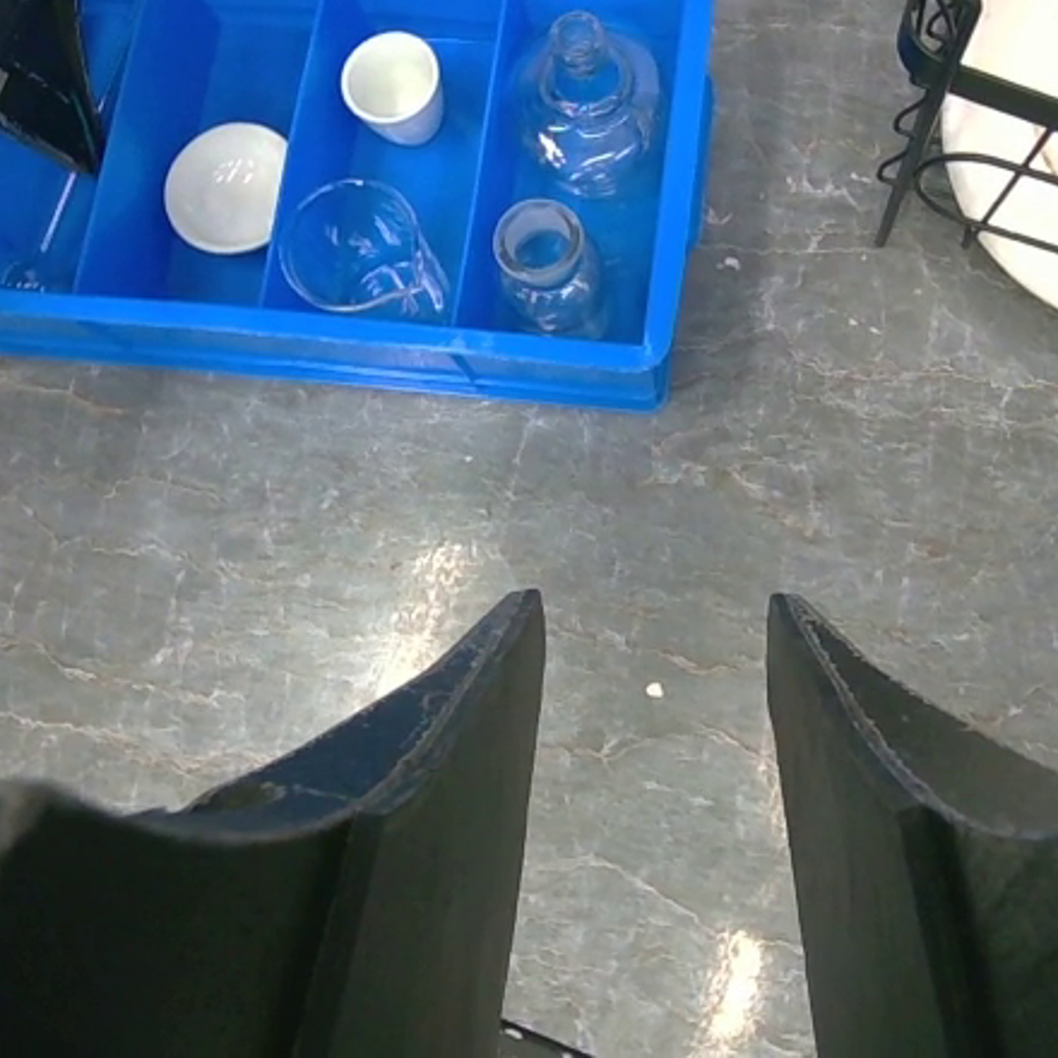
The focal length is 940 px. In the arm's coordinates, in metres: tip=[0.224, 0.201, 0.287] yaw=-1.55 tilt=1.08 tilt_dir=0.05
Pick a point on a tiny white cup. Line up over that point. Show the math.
Tiny white cup: pixel (390, 82)
Where the gripper would land: (695, 661)
Error right in the picture ≈ -0.138 m
Error up in the picture ≈ 0.266 m
Picture right, in the arm's axes = (cos(yaw), sin(yaw)) = (cos(-1.55), sin(-1.55)) = (0.021, -1.000)
Picture up, in the arm's axes = (-sin(yaw), cos(yaw)) = (1.000, 0.021)
Move = error right · picture right + error up · picture up = -0.138 · (0.021, -1.000) + 0.266 · (1.000, 0.021) = (0.263, 0.144) m
Goal = tip + move = (0.224, 0.201) + (0.263, 0.144) = (0.487, 0.345) m
Distance to move = √(0.263² + 0.144²) = 0.300 m
Lined up before moving (within 0.02 m)? 0.300 ≥ 0.02, so no
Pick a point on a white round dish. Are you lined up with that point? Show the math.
White round dish: pixel (224, 179)
Where the gripper would land: (695, 661)
Error right in the picture ≈ -0.218 m
Error up in the picture ≈ 0.224 m
Picture right, in the arm's axes = (cos(yaw), sin(yaw)) = (cos(-1.55), sin(-1.55)) = (0.021, -1.000)
Picture up, in the arm's axes = (-sin(yaw), cos(yaw)) = (1.000, 0.021)
Move = error right · picture right + error up · picture up = -0.218 · (0.021, -1.000) + 0.224 · (1.000, 0.021) = (0.219, 0.223) m
Goal = tip + move = (0.224, 0.201) + (0.219, 0.223) = (0.443, 0.424) m
Distance to move = √(0.219² + 0.223²) = 0.313 m
Lined up (within 0.02 m)? 0.313 ≥ 0.02, so no
